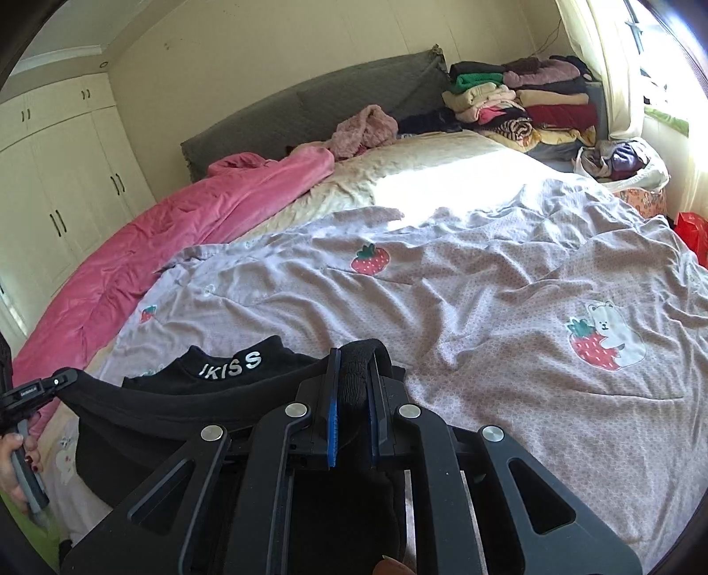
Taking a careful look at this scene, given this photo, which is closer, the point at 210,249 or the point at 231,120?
the point at 210,249

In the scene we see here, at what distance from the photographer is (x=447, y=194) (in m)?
0.510

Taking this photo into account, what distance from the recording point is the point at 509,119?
104.5 centimetres

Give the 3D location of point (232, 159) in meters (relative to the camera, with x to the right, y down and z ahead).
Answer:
(-0.653, -0.715, 1.255)

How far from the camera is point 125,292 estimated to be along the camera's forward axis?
0.641m

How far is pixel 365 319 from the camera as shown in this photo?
29.9 centimetres

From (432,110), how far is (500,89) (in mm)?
551

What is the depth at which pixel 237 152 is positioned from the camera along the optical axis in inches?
70.42

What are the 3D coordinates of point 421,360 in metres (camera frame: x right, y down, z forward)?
(0.061, 0.061, 0.225)

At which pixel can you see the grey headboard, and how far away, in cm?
(319, 101), 158.8 cm

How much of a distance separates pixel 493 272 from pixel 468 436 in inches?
10.29

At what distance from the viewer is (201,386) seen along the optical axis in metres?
0.271

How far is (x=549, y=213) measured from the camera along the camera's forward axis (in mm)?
335

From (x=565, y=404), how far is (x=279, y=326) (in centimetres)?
32.1

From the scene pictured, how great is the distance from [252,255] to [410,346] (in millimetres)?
404

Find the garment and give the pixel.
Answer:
(199, 389)

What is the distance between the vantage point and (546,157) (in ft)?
3.369

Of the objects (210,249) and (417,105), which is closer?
(210,249)

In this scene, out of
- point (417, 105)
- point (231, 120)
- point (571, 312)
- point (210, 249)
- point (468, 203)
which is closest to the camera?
point (571, 312)
